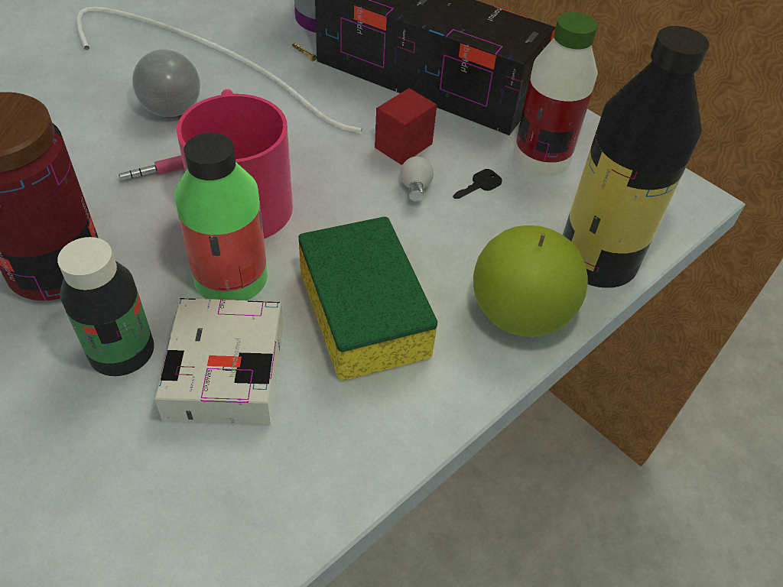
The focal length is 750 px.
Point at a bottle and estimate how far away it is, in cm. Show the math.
Position in the image: (557, 97)
Edge pixels: (534, 174), (581, 13)
Apparent span = √((581 - 534)² + (174 - 13)²) = 168 px
Actual span ≈ 13.4 cm
Distance from the camera = focal length · actual span / apparent span = 750 · 13.4 / 168 = 59.8 cm
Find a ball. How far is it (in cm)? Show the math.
Position in the image: (166, 82)
Edge pixels: (141, 103), (189, 62)
Apparent span = √((189 - 141)² + (103 - 62)²) = 63 px
Actual span ≈ 5.4 cm
Distance from the camera = focal length · actual span / apparent span = 750 · 5.4 / 63 = 64.3 cm
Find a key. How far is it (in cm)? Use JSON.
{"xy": [482, 183], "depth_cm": 62.9}
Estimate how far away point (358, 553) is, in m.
0.449
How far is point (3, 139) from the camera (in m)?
0.437
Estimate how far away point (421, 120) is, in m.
0.625
